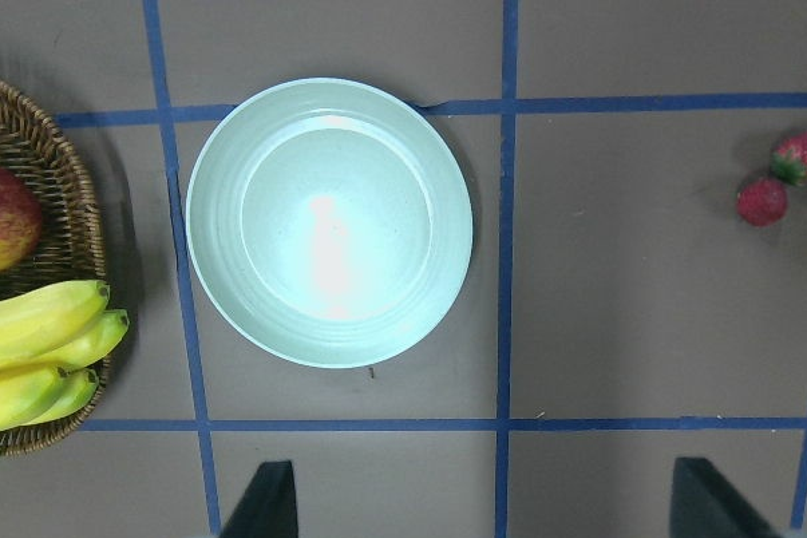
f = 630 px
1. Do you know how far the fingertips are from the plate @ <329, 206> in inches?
12.5
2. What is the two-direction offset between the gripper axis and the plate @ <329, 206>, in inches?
3.7 to the left and 2.3 up
